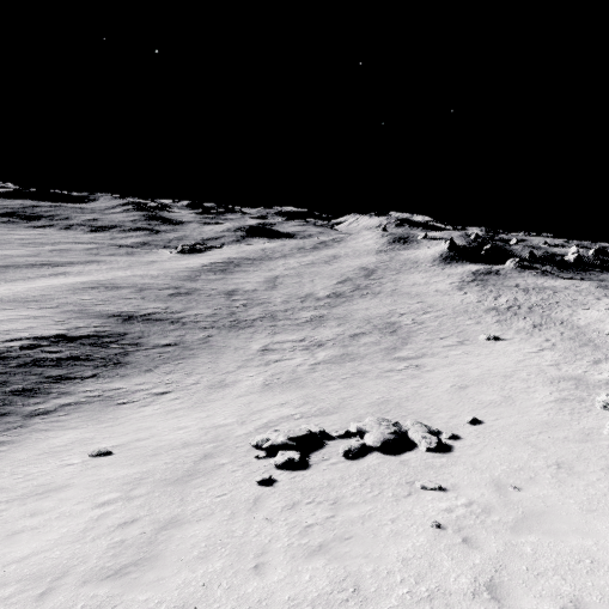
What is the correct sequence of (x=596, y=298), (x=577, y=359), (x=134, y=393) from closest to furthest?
1. (x=134, y=393)
2. (x=577, y=359)
3. (x=596, y=298)

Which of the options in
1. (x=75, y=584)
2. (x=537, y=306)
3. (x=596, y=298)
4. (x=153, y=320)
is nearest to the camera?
(x=75, y=584)

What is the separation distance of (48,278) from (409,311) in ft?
212

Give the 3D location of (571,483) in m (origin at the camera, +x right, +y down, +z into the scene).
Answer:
(6.63, 4.45, 9.65)

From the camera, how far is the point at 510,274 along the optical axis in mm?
69104

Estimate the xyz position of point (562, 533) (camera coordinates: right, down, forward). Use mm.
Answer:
(5135, 4534, 7764)

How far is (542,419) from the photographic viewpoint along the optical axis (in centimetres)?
1458

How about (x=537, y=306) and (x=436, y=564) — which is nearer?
(x=436, y=564)

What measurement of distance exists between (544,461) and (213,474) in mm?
9967

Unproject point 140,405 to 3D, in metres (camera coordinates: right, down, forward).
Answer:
(-9.12, 5.58, 21.69)

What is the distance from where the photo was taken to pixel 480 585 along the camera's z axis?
6627mm

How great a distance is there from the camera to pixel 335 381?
79.1ft

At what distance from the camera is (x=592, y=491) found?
9198mm

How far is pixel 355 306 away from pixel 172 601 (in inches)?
1771

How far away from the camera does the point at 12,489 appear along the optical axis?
1280cm

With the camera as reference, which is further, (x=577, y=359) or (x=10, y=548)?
(x=577, y=359)

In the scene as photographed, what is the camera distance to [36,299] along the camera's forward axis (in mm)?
43195

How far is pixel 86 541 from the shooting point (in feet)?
31.2

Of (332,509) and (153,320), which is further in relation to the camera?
(153,320)

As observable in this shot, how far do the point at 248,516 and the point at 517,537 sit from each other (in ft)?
19.8

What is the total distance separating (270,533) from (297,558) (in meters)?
1.22

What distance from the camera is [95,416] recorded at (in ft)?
65.2

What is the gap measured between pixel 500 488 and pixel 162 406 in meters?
17.3
